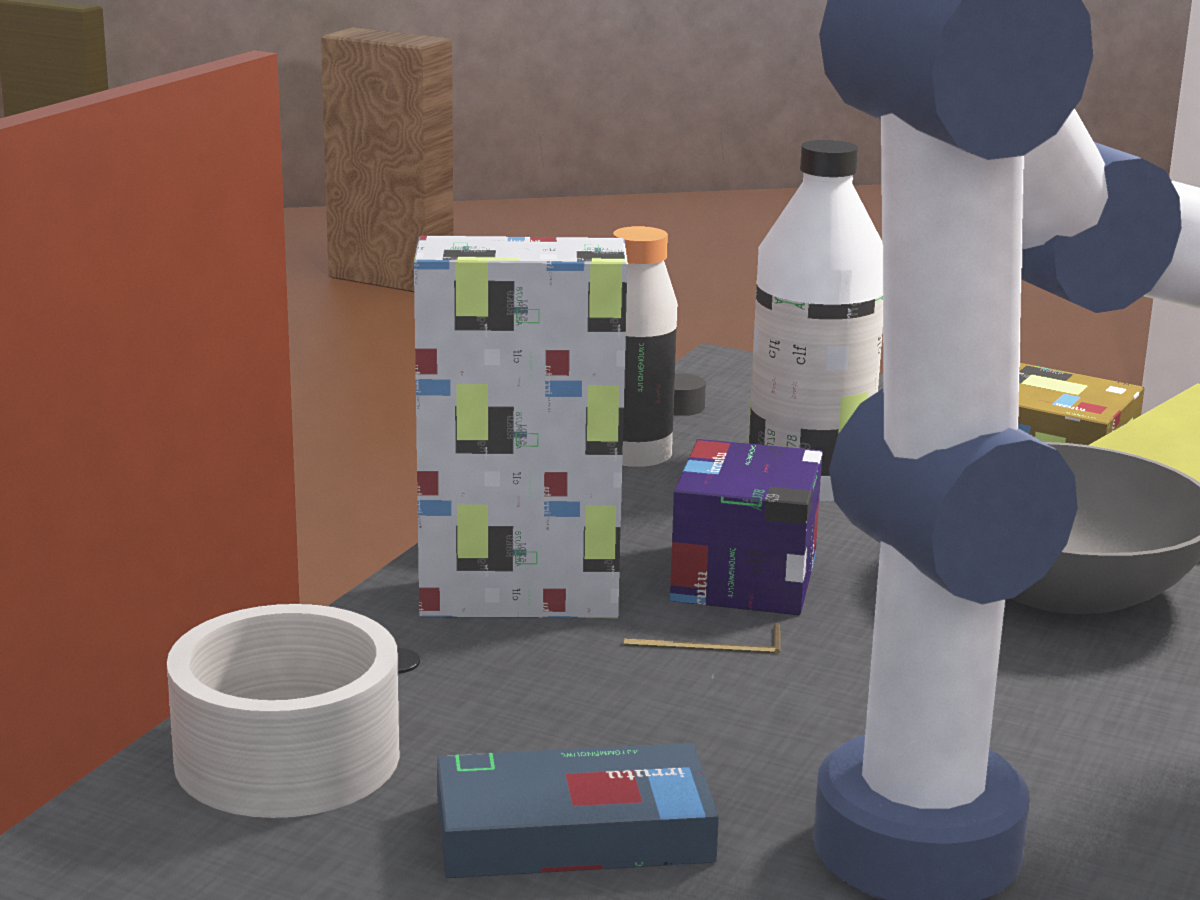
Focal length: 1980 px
Between the point at 363,558 and the hex key @ 711,645, what's closest to the camera?
1: the point at 363,558
2: the hex key @ 711,645
-> 2
Figure out whether the bottle @ 648,349 or the box @ 745,526 is nearer the camera.
1: the box
2: the bottle
-> 1
How far does the point at 862,381 lie from the point of view of this shot?
1: 9.0 inches
2: 42.2 inches
3: 19.5 inches
-> 2
How far does the point at 592,330 lie from the point of view of this shot?
1: 125.3 inches
2: 82.2 inches
3: 53.9 inches
4: 35.3 inches
-> 4
